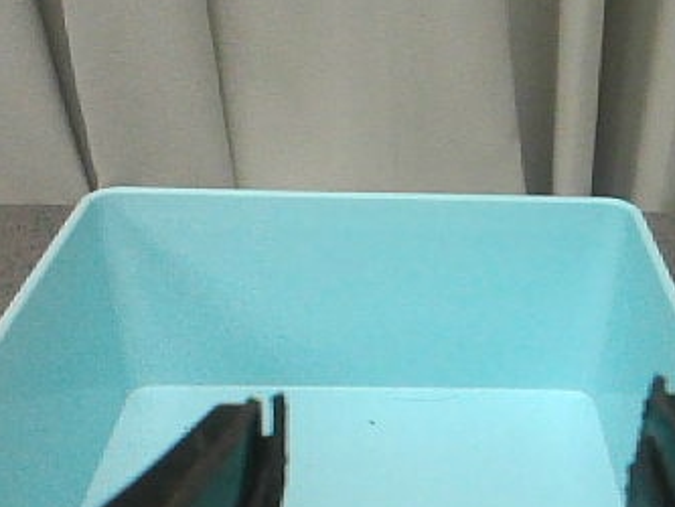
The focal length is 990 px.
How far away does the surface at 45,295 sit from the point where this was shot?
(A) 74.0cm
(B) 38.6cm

B

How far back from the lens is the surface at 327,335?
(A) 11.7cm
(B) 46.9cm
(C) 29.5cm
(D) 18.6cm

B

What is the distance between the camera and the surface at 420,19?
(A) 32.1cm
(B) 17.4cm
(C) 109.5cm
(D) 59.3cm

D

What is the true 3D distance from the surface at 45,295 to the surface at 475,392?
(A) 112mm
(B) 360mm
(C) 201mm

C

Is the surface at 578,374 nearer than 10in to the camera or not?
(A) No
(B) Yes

A

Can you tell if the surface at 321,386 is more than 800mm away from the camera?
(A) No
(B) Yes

A

